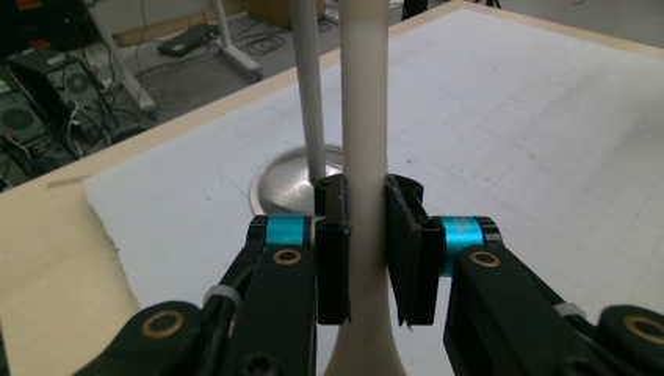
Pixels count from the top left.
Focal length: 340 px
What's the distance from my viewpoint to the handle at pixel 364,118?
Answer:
Approximately 9.0 centimetres.
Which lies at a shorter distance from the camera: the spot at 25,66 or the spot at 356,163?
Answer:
The spot at 356,163.
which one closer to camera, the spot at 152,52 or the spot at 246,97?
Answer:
The spot at 246,97.
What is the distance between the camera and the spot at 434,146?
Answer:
Approximately 41.7 centimetres.
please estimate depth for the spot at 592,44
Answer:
Approximately 60.1 centimetres.
